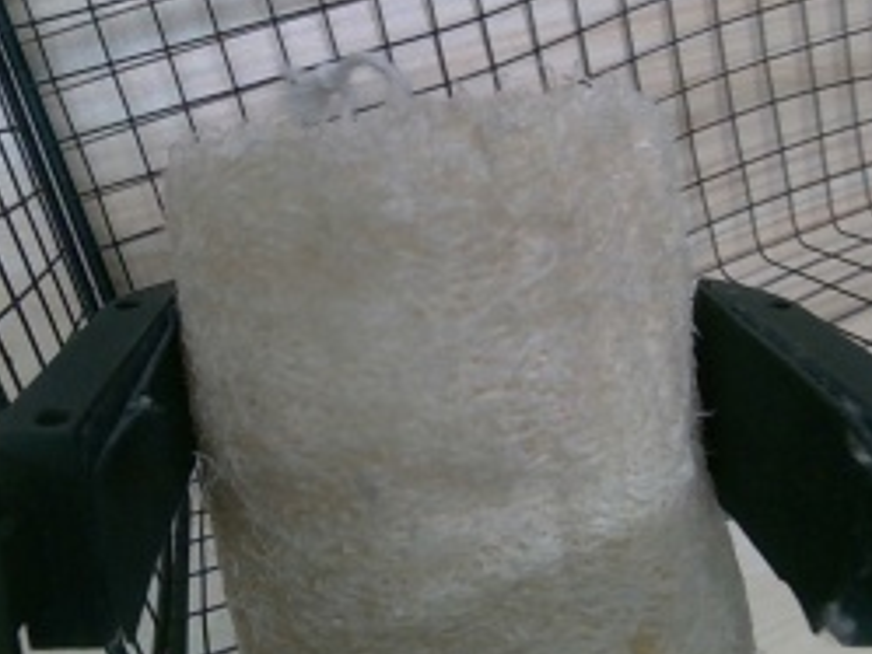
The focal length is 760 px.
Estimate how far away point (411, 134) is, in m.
0.07
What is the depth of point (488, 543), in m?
0.07
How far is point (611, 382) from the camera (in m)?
0.08
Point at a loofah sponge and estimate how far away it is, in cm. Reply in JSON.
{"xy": [436, 271], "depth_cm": 7.2}
